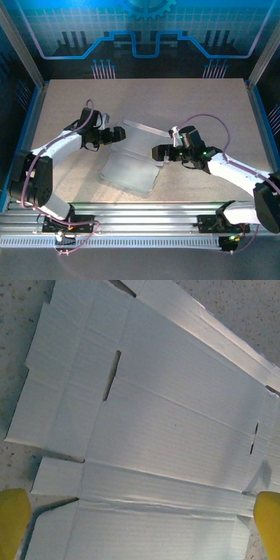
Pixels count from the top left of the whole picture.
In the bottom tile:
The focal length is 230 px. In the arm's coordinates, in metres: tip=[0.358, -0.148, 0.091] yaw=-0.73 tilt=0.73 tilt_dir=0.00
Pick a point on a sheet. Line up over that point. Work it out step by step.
Sheet: at (173, 414)
Where the gripper would land: (79, 467)
Offset right in the image: about 0.084 m
Offset up in the image: about 0.038 m
Image right, in the arm's axes = (cos(yaw), sin(yaw)) = (cos(-0.73), sin(-0.73)) = (0.745, -0.667)
Image up, in the arm's axes = (-sin(yaw), cos(yaw)) = (0.667, 0.745)
Move = offset right * image right + offset up * image up = 0.084 * (0.745, -0.667) + 0.038 * (0.667, 0.745) = (0.088, -0.028) m
New position = tip + move = (0.358, -0.148) + (0.088, -0.028) = (0.446, -0.176) m
Length of the move = sqrt(0.088^2 + (-0.028)^2) = 0.092 m
Lined up already (within 0.02 m)? 0.092 >= 0.02, so no
